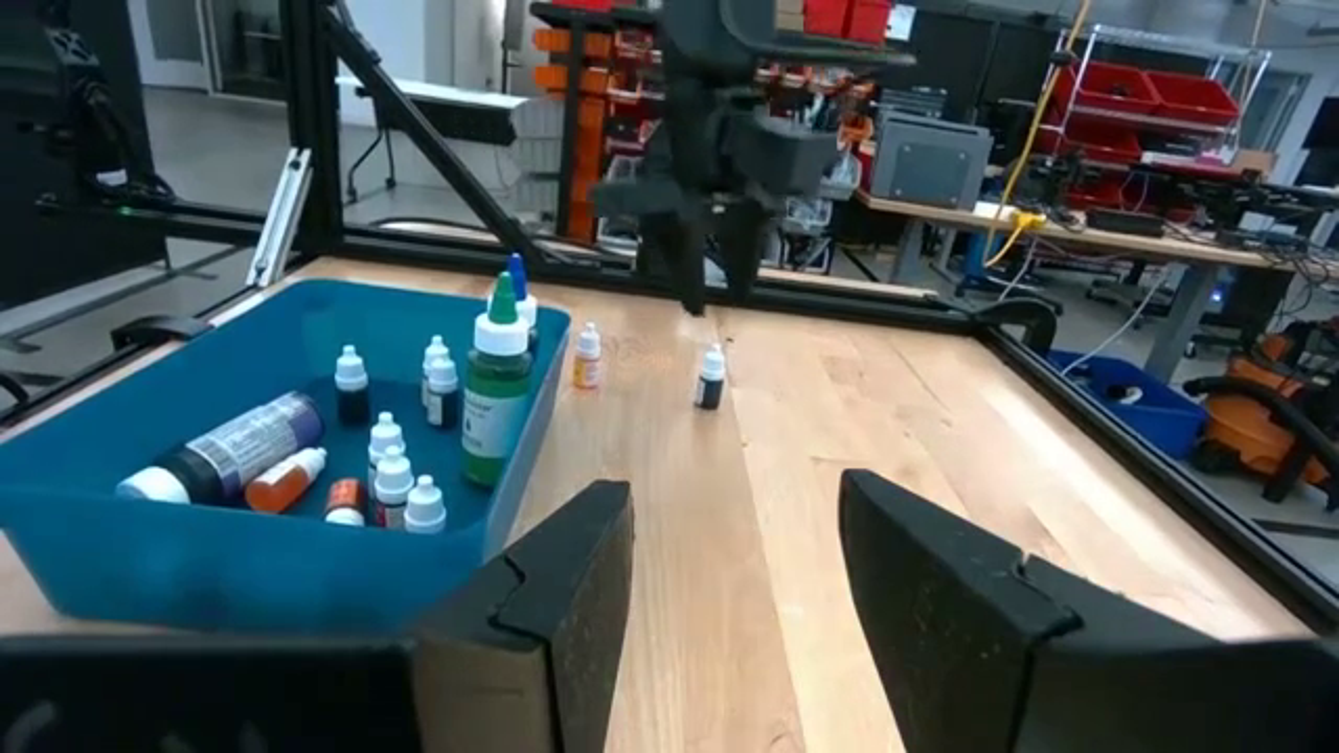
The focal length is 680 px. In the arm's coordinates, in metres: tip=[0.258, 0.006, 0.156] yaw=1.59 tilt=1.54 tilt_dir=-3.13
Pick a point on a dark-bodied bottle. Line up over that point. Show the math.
Dark-bodied bottle: at (712, 377)
Where the gripper would land: below the picture
Offset right in the picture ≈ 0.032 m
Offset up in the picture ≈ 0.362 m
Picture right, in the arm's axes = (cos(yaw), sin(yaw)) = (cos(1.59), sin(1.59)) = (-0.019, 1.000)
Picture up, in the arm's axes = (-sin(yaw), cos(yaw)) = (-1.000, -0.019)
Move = offset right × picture right + offset up × picture up = 0.032 × (-0.019, 1.000) + 0.362 × (-1.000, -0.019) = (-0.363, 0.025) m
New position = tip + move = (0.258, 0.006) + (-0.363, 0.025) = (-0.105, 0.031) m
Length of the move = √((-0.363)² + 0.025²) = 0.364 m
Lined up before moving (within 0.02 m)? 0.364 ≥ 0.02, so no
